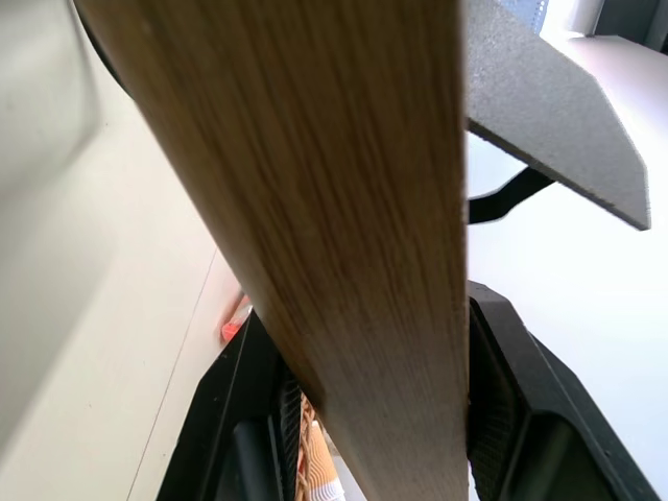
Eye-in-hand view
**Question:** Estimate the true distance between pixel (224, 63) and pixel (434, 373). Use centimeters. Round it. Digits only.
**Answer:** 5

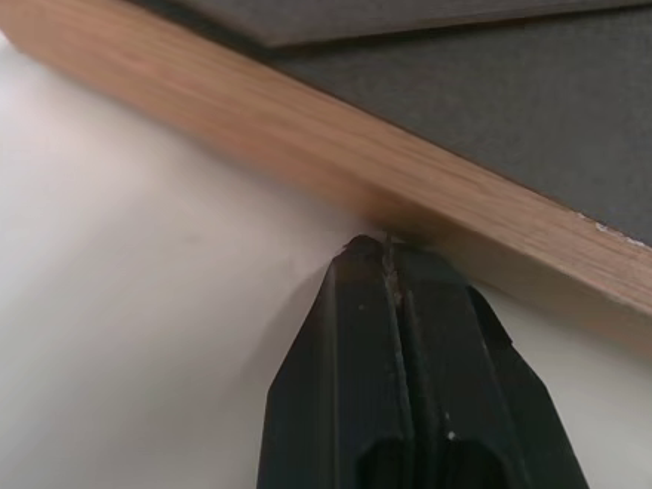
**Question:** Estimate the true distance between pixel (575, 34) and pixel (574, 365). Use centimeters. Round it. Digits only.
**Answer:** 5

